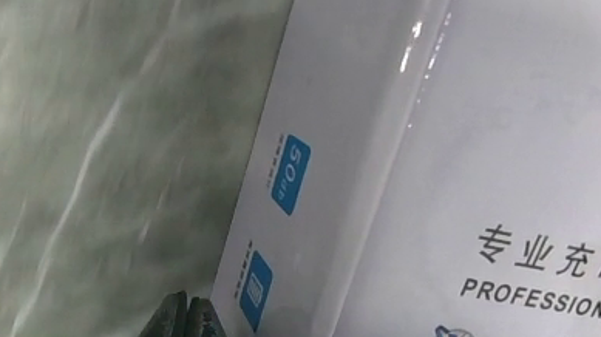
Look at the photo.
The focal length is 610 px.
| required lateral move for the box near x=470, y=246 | Right. |
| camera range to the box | 11.6 centimetres. |
